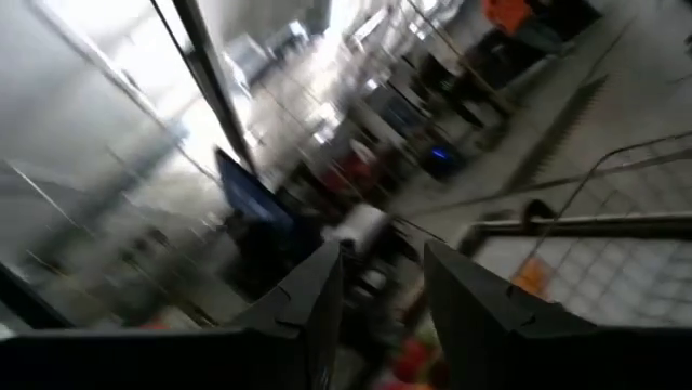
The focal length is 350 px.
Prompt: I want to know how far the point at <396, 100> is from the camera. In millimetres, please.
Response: 4810 mm

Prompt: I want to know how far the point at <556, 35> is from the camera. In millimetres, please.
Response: 4267 mm

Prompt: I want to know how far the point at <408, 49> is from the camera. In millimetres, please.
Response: 4687 mm

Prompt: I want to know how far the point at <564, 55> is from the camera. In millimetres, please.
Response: 4369 mm

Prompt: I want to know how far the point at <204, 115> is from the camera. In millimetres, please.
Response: 3907 mm

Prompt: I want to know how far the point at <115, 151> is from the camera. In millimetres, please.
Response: 3436 mm

